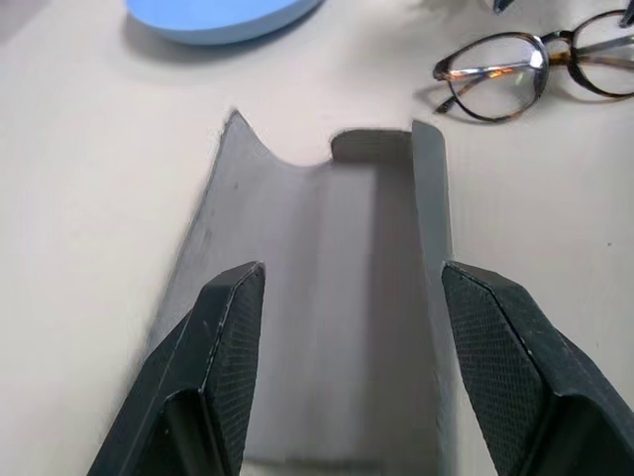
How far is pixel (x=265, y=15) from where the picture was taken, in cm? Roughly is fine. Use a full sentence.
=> From the viewpoint of this photo, pixel (x=265, y=15) is 29 cm away.
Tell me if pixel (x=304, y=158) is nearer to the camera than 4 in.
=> No.
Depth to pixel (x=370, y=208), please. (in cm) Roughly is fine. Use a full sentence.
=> The depth of pixel (x=370, y=208) is 19 cm.
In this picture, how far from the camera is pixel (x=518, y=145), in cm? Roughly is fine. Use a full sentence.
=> Pixel (x=518, y=145) lies at roughly 20 cm from the camera.
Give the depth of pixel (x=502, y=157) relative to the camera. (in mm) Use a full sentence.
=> Pixel (x=502, y=157) sits 196 mm from the camera.
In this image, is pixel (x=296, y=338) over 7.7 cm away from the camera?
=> Yes.
